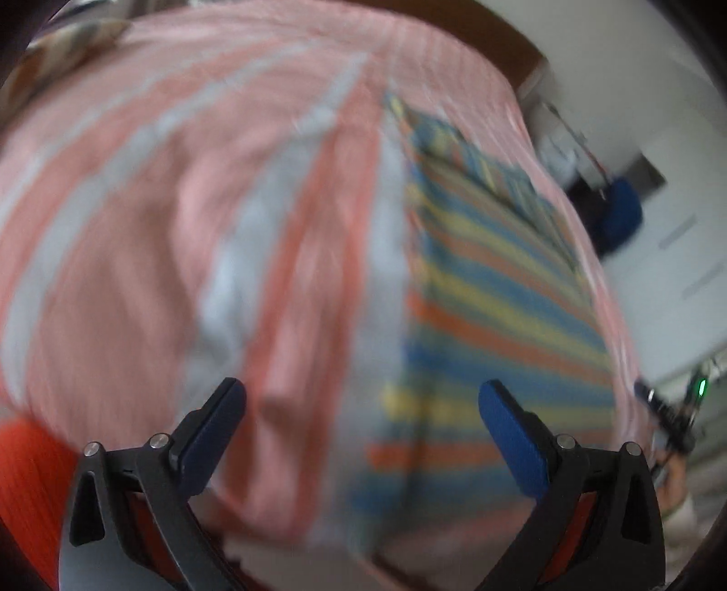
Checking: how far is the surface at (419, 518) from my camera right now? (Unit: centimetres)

11cm

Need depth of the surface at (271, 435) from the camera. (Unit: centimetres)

10cm

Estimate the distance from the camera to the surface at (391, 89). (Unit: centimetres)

37cm

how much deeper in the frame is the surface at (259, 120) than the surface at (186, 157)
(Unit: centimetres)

5cm

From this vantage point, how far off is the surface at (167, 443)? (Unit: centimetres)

6cm

